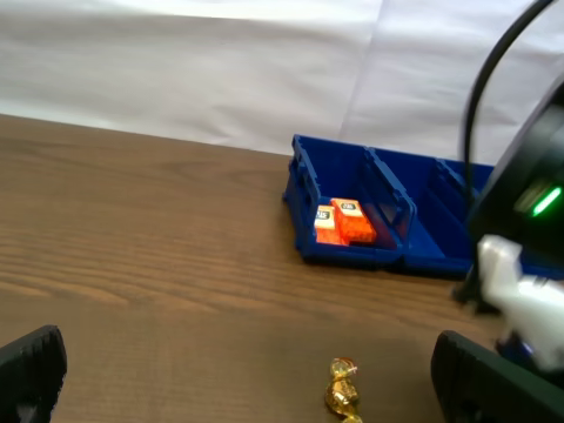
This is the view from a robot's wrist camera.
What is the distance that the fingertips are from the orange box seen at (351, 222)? Roughly 0.331 meters.
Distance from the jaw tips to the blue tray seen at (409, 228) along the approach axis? Around 0.264 meters to go.
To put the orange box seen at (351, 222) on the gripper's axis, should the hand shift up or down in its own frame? Move the gripper down.
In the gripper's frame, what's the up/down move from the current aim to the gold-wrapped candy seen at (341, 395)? Go 0.152 meters down.
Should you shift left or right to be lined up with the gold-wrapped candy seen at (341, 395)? Easy: right.
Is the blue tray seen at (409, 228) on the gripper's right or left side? Should be right.
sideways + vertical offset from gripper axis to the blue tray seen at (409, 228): The gripper should go 0.148 meters right and 0.105 meters down.
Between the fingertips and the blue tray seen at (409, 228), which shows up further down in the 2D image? In the 2D image, the fingertips appear further down.
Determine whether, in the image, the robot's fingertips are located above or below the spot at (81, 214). The robot's fingertips appear below the spot at (81, 214) in the image.
